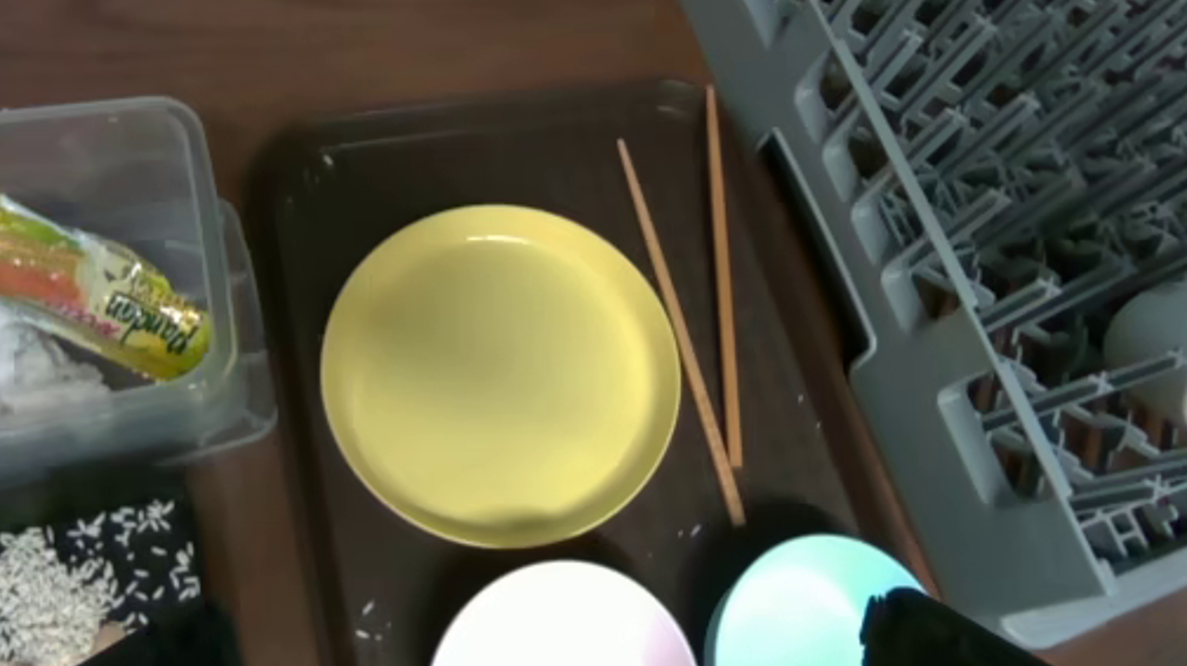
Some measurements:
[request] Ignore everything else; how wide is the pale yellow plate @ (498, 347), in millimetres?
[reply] 184
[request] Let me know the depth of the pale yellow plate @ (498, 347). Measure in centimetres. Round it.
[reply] 41
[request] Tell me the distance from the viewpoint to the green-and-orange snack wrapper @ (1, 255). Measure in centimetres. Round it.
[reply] 34
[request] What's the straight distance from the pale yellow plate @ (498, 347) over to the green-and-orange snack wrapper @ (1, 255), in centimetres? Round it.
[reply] 23
